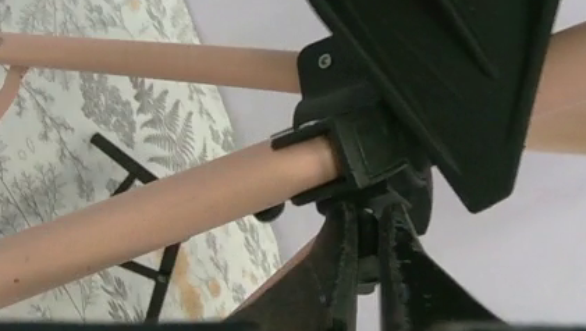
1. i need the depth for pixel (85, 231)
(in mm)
146 mm.
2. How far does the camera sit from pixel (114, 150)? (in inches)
19.0 in.
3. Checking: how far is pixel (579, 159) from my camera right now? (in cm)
55.3 cm.
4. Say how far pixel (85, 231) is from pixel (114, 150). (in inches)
13.8 in.
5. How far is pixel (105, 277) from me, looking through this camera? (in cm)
46.5 cm.
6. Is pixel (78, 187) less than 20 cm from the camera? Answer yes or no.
No.
